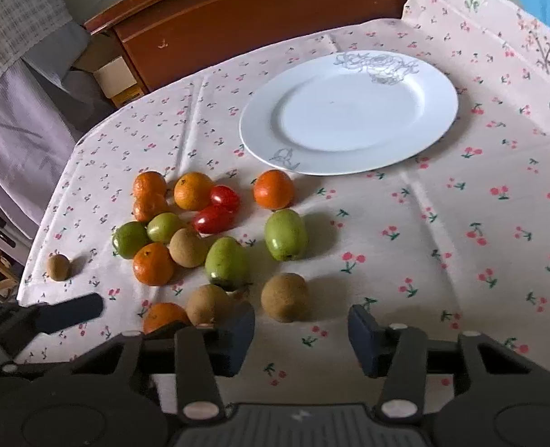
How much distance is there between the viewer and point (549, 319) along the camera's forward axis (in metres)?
0.129

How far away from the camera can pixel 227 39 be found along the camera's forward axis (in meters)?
0.433

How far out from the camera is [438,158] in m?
0.226

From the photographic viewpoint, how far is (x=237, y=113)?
1.170 feet

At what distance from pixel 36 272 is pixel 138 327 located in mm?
194

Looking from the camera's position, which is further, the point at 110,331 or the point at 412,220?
the point at 110,331

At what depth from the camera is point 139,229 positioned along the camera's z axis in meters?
0.259

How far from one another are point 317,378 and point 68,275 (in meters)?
0.262

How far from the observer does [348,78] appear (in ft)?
1.072

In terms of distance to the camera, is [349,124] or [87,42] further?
[87,42]

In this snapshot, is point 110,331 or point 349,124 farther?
point 349,124

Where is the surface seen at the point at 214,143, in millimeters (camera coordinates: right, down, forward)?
(-62, -81, 332)

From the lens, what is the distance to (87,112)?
1.967ft

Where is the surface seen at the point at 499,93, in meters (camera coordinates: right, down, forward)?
(0.211, -0.127, 0.251)

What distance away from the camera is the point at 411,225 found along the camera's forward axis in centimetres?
19.9

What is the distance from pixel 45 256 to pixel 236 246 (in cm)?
26.4

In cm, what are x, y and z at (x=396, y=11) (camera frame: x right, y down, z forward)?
(16.9, -31.0, 39.5)

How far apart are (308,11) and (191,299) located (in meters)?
0.412

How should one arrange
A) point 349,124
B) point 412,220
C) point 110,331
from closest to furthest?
point 412,220 < point 110,331 < point 349,124

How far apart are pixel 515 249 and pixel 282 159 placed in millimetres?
180

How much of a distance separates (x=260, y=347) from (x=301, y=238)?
6.9 cm

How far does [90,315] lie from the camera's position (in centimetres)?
20.5

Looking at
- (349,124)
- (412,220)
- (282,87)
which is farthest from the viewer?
(282,87)
